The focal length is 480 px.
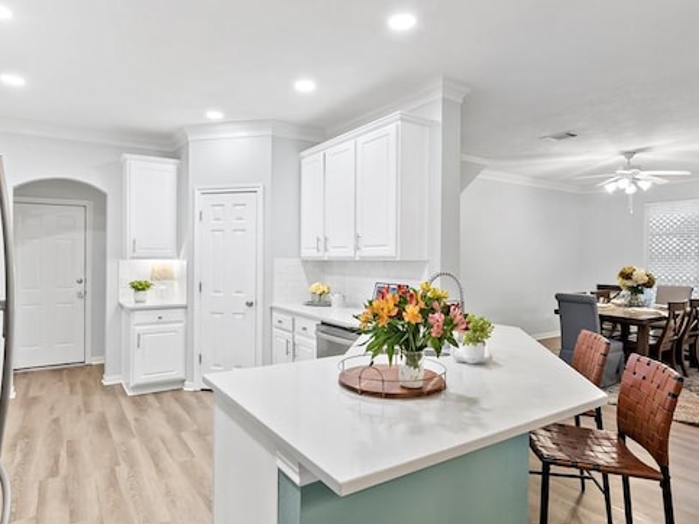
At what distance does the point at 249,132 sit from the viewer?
4640mm

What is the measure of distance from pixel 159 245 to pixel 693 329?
6.31 meters

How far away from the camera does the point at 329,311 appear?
410 centimetres

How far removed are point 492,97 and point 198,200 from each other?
2.89 m

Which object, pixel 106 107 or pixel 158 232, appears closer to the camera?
pixel 106 107

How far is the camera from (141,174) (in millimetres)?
4875

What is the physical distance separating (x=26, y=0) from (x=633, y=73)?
377cm

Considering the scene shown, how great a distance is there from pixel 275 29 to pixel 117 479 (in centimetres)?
280

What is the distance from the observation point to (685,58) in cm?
316

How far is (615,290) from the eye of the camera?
23.8ft

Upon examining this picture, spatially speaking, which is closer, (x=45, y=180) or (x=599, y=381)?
(x=599, y=381)

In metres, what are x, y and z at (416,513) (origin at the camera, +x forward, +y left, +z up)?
(1.39, -0.19, -0.73)

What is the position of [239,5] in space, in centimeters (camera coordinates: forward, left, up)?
(246, 57, 133)

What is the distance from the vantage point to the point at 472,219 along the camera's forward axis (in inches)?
274

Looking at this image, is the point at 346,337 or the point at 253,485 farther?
the point at 346,337

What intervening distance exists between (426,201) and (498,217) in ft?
13.4

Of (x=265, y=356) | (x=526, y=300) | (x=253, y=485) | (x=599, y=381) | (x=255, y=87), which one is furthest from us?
(x=526, y=300)

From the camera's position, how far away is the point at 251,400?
4.99 ft

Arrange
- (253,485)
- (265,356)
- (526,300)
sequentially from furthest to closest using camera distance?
(526,300), (265,356), (253,485)

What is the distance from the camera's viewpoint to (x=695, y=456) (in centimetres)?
335

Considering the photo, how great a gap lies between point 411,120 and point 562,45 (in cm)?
104

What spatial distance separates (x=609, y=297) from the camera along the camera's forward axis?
22.1 feet

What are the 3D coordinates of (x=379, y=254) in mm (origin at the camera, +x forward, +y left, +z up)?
(3652, -229, 61)
